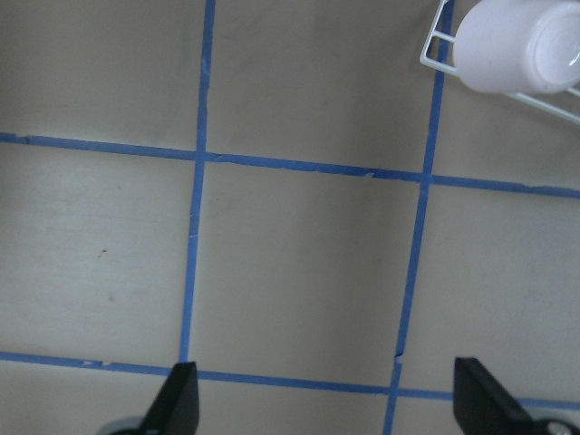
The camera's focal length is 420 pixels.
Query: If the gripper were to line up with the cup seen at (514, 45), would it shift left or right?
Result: right
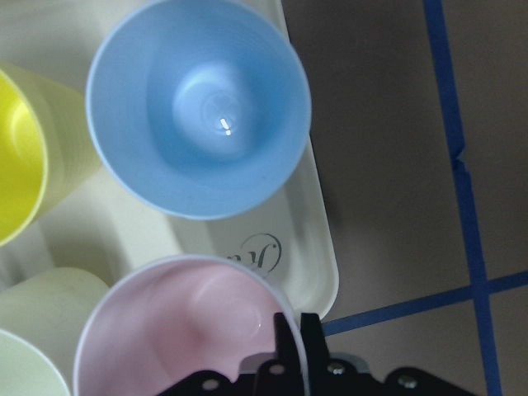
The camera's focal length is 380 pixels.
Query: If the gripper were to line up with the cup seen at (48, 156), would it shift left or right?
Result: left
